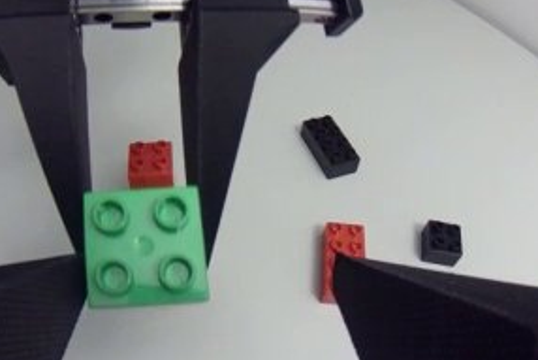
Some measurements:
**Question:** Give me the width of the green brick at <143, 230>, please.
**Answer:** Around 2.9 centimeters.

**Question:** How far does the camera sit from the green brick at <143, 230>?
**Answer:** Around 10.4 centimeters.

